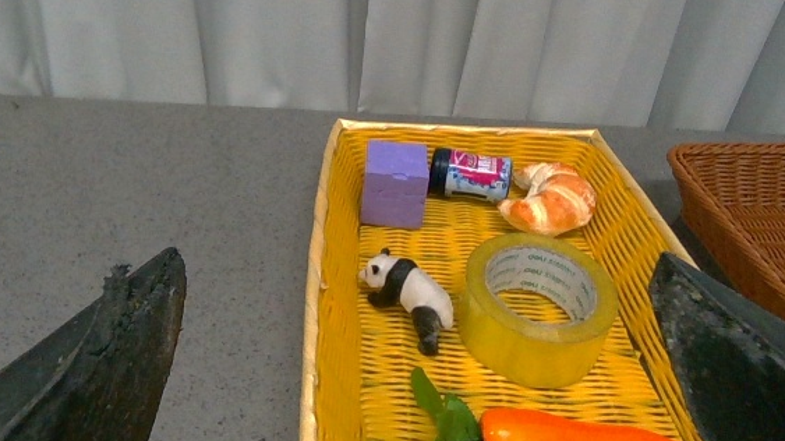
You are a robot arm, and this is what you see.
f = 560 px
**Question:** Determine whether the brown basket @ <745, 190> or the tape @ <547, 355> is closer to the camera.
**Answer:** tape

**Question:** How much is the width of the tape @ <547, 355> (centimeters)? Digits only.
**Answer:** 10.0

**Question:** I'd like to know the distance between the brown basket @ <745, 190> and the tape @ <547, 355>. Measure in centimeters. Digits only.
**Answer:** 36.9

